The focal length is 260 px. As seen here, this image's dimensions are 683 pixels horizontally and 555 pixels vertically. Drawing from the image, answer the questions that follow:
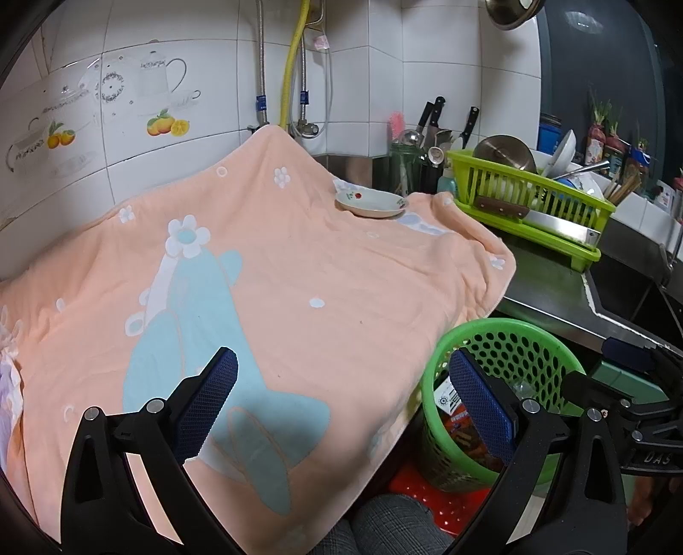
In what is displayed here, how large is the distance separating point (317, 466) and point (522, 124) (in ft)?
3.07

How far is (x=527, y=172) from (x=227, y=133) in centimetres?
65.7

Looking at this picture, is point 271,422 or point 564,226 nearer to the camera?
point 271,422

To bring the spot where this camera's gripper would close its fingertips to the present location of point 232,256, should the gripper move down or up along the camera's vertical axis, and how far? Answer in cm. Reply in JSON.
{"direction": "up", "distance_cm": 7.0}

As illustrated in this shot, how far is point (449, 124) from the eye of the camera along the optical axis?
0.71 metres

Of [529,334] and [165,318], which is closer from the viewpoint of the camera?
[165,318]

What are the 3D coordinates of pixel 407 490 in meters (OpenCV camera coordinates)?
(0.114, 0.384, 0.344)

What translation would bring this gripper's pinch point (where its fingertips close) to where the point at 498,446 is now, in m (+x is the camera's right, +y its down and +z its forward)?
(0.051, 0.021, -0.069)

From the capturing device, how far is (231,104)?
47.5cm

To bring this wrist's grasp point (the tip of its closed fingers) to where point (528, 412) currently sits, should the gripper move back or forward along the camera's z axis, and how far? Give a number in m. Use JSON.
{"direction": "back", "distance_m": 0.071}

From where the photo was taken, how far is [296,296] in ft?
1.17

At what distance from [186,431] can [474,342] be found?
404 mm

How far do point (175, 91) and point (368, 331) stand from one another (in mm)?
580

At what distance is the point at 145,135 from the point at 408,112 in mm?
797

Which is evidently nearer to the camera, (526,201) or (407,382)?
(407,382)

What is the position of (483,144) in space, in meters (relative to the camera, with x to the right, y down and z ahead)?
(0.346, -0.324, 0.525)

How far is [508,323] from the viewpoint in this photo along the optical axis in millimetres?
354

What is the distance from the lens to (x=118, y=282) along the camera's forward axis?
13.83 inches

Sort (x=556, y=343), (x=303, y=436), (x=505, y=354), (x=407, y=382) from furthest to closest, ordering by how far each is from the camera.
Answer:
1. (x=505, y=354)
2. (x=556, y=343)
3. (x=407, y=382)
4. (x=303, y=436)

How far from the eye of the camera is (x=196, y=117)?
423mm

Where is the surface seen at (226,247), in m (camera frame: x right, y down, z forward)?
(-0.228, -0.054, 0.476)

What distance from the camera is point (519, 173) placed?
1.362ft

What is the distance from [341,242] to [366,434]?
1.143 ft

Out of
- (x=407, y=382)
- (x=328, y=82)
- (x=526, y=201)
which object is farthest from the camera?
(x=328, y=82)

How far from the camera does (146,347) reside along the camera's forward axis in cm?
26.1

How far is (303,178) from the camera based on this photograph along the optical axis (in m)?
0.58

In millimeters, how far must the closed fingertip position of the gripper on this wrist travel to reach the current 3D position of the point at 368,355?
154
